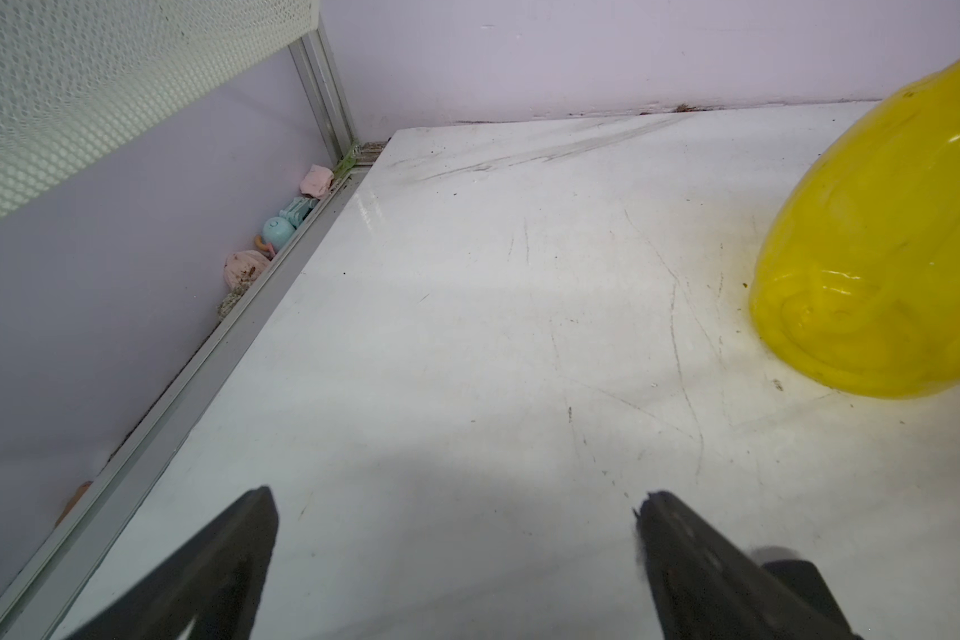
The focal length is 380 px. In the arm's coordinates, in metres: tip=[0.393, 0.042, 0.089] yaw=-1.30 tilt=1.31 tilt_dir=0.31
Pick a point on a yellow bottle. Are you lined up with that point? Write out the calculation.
Yellow bottle: at (882, 296)
Where the gripper would land if lowered straight down: (493, 589)
Offset right in the picture ≈ 0.153 m
Offset up in the picture ≈ 0.066 m
Picture right, in the arm's axes = (cos(yaw), sin(yaw)) = (cos(-1.30), sin(-1.30)) = (0.267, -0.964)
Picture up, in the arm's axes = (-sin(yaw), cos(yaw)) = (0.964, 0.267)
Move = offset right * picture right + offset up * picture up = 0.153 * (0.267, -0.964) + 0.066 * (0.964, 0.267) = (0.104, -0.130) m
Target = tip + move = (0.393, 0.042) + (0.104, -0.130) = (0.497, -0.088) m
Length of the move = sqrt(0.104^2 + (-0.130)^2) = 0.166 m
Lined up (within 0.02 m)? 0.166 >= 0.02, so no
